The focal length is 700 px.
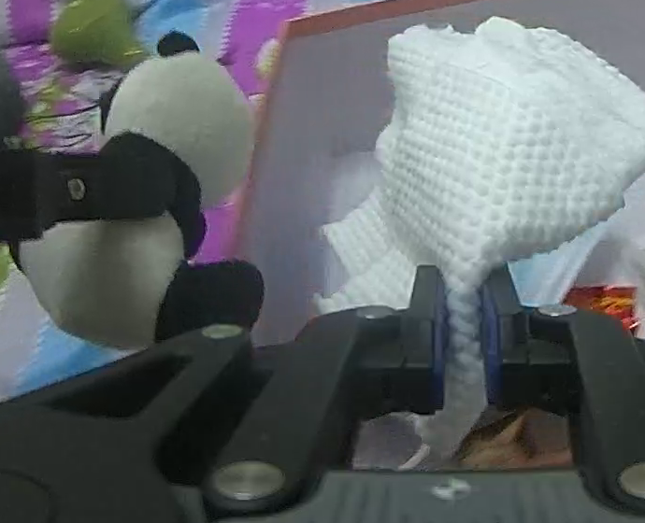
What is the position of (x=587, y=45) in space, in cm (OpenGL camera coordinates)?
(17.0, 13.8, -40.8)

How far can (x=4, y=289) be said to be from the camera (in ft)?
1.68

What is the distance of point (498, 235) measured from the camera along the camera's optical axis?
13.6 centimetres

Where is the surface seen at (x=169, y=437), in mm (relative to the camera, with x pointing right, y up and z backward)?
(-16, -19, -71)

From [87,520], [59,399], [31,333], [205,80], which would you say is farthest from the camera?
[31,333]

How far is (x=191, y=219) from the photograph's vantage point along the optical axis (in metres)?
0.22

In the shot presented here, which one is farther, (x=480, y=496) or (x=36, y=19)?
(x=36, y=19)

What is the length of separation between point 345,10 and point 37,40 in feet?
1.68

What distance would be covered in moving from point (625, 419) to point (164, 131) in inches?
6.95

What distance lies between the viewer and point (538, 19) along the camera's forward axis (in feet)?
1.30

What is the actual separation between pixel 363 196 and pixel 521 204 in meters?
0.33

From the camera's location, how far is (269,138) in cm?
36.5

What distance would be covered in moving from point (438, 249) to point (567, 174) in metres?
0.03

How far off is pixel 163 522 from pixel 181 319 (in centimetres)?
14.8

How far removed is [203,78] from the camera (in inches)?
8.59

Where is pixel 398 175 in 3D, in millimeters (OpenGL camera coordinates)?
(18, 21, -164)

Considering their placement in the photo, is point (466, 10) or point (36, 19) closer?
point (466, 10)

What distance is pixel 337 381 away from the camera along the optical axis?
0.269 ft

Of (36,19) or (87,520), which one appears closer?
(87,520)

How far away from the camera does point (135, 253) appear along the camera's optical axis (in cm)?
19.7

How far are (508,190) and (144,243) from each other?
10.9 cm

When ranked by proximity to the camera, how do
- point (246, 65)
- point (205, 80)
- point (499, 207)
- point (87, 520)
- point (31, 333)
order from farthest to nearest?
point (246, 65)
point (31, 333)
point (205, 80)
point (499, 207)
point (87, 520)

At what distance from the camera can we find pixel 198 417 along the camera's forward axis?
0.08 meters
